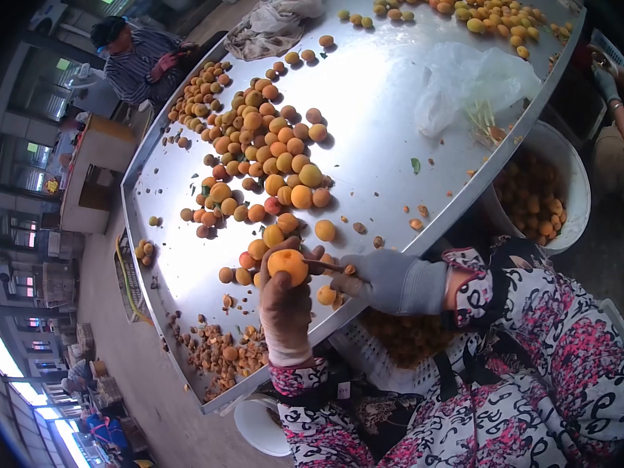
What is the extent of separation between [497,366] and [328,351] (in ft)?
1.37

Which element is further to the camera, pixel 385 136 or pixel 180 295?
pixel 180 295

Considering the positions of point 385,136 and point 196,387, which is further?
point 196,387

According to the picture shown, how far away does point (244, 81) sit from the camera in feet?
2.07

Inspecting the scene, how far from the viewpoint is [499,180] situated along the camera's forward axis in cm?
47.2

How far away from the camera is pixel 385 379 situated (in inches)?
20.90

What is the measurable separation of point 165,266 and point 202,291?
8.64 inches

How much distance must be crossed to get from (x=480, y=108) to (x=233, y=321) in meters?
0.70

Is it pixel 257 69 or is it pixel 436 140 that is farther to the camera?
pixel 257 69

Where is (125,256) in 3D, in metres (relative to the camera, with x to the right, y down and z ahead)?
(-1.294, 0.145, 1.283)

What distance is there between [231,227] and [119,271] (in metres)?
1.28

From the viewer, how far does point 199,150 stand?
67.2 cm

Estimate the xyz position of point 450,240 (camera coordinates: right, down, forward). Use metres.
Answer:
(0.299, 0.013, 0.456)

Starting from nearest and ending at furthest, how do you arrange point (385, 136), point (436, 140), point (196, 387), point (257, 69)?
point (436, 140)
point (385, 136)
point (196, 387)
point (257, 69)

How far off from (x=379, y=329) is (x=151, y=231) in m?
0.87

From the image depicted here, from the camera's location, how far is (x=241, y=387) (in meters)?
0.43

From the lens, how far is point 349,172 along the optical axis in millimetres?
444

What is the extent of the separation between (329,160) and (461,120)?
279mm

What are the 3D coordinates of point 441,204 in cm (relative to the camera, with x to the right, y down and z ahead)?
(22.0, -5.1, 36.4)

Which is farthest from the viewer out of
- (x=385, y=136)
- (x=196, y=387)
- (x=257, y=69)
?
(x=257, y=69)

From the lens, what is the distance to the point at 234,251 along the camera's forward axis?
0.55 m

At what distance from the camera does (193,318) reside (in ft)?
1.92

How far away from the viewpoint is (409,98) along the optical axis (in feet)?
1.35
